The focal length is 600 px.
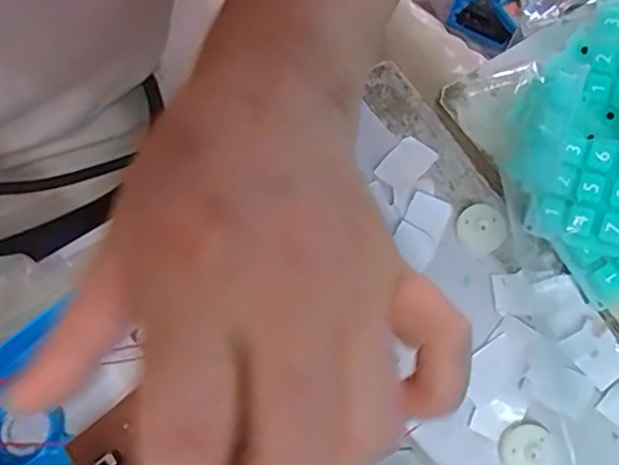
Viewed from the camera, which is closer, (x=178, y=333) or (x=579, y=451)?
(x=178, y=333)

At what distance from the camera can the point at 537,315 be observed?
272 mm

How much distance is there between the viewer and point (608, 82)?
265 millimetres

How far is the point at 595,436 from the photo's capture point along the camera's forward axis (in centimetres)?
25.3

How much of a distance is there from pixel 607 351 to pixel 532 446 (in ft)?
0.178

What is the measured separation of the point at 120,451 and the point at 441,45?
19.94 inches

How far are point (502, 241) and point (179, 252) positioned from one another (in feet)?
0.597

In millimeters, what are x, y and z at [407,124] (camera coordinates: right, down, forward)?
(52, -57, 314)

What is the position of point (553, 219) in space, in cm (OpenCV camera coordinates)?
(10.7, -0.6, 25.7)

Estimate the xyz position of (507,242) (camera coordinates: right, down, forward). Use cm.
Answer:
(9.4, 0.5, 28.0)

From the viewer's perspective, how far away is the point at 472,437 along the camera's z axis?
10.19 inches

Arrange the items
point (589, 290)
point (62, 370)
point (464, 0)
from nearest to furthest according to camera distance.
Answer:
1. point (62, 370)
2. point (589, 290)
3. point (464, 0)

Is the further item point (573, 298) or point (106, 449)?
point (573, 298)

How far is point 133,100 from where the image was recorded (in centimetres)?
34.3

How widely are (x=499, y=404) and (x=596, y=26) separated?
17.2 centimetres

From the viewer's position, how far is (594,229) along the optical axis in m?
0.251

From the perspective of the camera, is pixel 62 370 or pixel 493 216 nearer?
pixel 62 370

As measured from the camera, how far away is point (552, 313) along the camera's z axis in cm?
27.0

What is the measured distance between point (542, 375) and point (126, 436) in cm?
17.4

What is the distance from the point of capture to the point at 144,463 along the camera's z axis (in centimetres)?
14.1

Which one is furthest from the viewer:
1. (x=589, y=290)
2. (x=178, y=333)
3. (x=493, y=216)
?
(x=493, y=216)

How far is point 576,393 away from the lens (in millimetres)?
258
